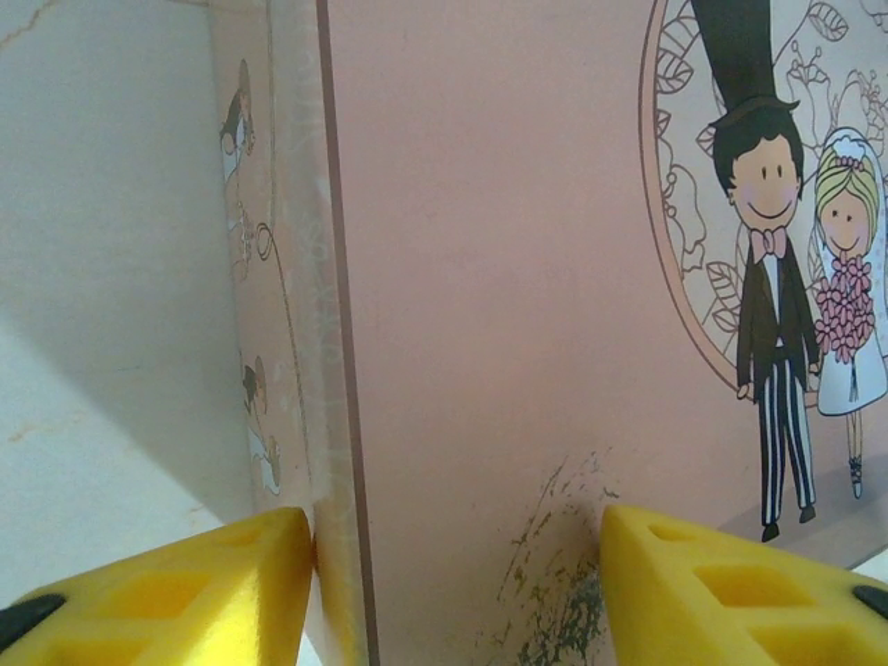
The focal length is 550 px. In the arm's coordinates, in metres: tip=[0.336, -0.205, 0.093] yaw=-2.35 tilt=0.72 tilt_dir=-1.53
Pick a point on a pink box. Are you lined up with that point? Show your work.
Pink box: pixel (486, 278)
Going straight down, the gripper lands at: (454, 532)
Offset right in the image: about -0.002 m
Offset up in the image: about 0.042 m
Image right, in the arm's axes = (cos(yaw), sin(yaw)) = (cos(-2.35), sin(-2.35)) = (-0.703, -0.711)
Image up, in the arm's axes = (-sin(yaw), cos(yaw)) = (0.711, -0.703)
Move = offset right * image right + offset up * image up = -0.002 * (-0.703, -0.711) + 0.042 * (0.711, -0.703) = (0.031, -0.028) m
Target = tip + move = (0.336, -0.205) + (0.031, -0.028) = (0.367, -0.233) m
Distance to move = sqrt(0.031^2 + (-0.028)^2) = 0.042 m
Lined up (within 0.02 m)? 0.042 >= 0.02, so no
